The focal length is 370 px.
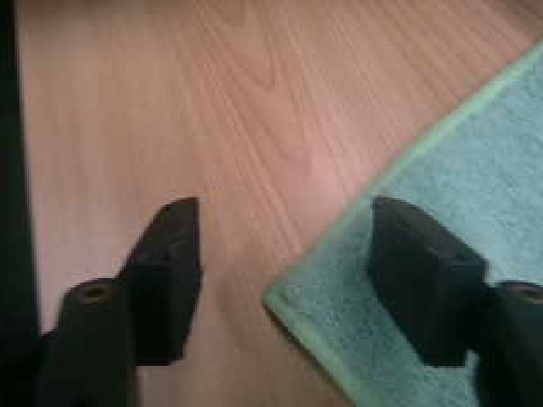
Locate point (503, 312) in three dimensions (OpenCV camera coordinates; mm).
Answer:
(39, 18, 63)

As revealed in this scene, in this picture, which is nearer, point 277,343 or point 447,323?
point 447,323

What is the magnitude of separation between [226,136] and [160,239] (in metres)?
0.075

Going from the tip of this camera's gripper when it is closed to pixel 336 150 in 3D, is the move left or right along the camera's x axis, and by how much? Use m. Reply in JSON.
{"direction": "right", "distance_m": 0.021}

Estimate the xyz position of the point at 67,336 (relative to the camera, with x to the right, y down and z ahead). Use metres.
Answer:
(-0.031, 0.020, 0.055)

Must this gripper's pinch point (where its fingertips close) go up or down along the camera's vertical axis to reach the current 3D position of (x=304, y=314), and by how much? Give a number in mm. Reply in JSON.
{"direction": "down", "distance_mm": 28}

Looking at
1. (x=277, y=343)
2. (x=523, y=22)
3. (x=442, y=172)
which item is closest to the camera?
(x=277, y=343)

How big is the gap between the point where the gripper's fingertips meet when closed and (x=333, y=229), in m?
0.021

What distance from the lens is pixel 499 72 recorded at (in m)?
0.148

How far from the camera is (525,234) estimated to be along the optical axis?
121 mm

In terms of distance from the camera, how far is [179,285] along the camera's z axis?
0.241 feet

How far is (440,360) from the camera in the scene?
7.3 cm

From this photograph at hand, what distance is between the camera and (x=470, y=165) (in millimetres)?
132

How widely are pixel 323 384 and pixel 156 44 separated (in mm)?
152

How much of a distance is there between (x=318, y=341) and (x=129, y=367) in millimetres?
71

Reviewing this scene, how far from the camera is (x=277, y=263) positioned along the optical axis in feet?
0.398

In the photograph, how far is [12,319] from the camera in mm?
118

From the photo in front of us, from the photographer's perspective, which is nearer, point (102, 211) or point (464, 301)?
point (464, 301)

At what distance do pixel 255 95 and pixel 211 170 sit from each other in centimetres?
3.8

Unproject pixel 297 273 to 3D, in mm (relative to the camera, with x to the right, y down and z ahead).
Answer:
(8, 23, 120)

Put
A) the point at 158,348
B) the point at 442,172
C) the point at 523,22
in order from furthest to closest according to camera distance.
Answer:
the point at 523,22, the point at 442,172, the point at 158,348

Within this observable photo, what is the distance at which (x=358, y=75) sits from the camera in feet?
0.496

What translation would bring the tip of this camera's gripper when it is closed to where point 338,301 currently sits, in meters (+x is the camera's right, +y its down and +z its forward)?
(0.017, 0.024, 0.003)

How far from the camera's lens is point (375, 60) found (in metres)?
0.154

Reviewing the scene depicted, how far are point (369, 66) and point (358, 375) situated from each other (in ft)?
0.380

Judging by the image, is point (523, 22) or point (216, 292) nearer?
point (216, 292)

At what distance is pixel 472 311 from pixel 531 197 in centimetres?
7.8
